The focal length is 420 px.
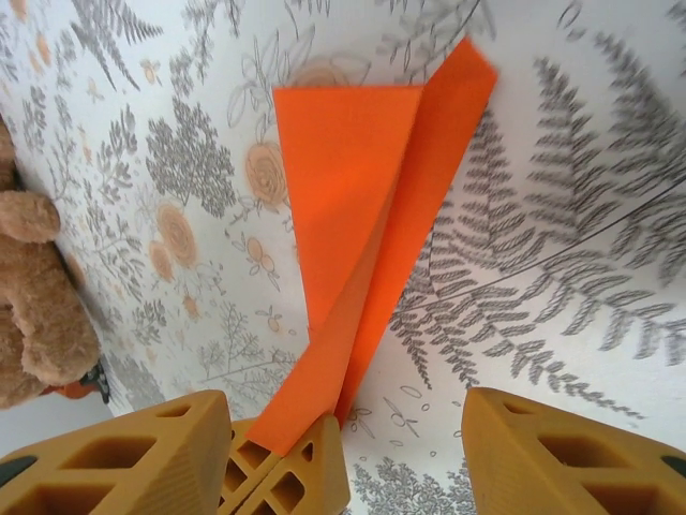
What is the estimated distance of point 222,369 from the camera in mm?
289

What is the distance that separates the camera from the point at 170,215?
252 mm

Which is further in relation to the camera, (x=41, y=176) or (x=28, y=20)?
(x=41, y=176)

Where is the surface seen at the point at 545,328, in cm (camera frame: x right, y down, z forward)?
(5.9, 2.1, 12.3)

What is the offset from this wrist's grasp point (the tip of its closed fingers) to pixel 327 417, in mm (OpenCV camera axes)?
(-7, 29, 72)

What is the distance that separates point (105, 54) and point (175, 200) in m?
0.087

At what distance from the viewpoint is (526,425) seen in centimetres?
7.4

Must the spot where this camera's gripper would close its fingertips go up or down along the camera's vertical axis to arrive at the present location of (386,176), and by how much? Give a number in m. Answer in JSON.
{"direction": "up", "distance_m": 0.058}

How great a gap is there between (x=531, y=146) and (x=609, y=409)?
7.8 centimetres

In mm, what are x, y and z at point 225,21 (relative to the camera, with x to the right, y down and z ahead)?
(-45, -90, 161)

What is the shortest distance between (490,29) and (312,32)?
60 mm

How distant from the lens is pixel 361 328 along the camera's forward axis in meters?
0.161

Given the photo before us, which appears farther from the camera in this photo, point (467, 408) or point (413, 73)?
point (413, 73)

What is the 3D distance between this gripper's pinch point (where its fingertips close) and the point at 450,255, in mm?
63

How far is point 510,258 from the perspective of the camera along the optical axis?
0.122 meters

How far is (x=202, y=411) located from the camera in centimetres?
8.0

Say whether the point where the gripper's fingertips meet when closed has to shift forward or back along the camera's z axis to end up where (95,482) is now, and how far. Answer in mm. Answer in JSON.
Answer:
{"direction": "back", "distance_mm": 35}

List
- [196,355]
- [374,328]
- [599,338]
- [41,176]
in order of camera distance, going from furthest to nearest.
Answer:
[41,176], [196,355], [374,328], [599,338]

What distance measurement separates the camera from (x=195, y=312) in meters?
0.281

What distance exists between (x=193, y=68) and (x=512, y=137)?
0.470 ft

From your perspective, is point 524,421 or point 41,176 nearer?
point 524,421

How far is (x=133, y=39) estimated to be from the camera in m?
0.207

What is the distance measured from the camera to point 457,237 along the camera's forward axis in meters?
0.131

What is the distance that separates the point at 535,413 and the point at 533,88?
0.244 feet

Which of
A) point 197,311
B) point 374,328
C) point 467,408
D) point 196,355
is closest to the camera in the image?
point 467,408

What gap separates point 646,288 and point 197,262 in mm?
220

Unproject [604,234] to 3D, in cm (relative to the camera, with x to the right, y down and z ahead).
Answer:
(6.4, -0.5, 10.3)
